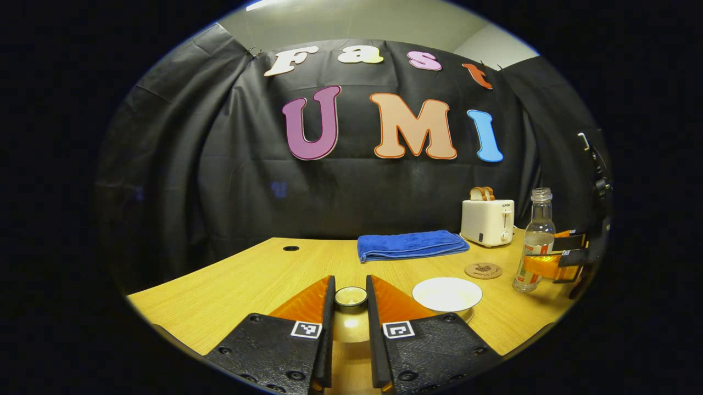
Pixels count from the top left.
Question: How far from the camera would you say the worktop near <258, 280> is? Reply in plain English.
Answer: Roughly 28.3 cm.

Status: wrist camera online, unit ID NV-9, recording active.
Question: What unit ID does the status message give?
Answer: NV-9

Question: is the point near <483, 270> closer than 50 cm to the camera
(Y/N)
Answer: Y.

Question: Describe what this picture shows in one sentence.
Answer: A gripper reaches over a wooden table holding a folded cloth, a toaster with bread in it, a white plate and a glass bottle, with large letters spelling "Fast UMI" on a black curtain behind.

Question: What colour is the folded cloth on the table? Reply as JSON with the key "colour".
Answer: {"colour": "blue"}

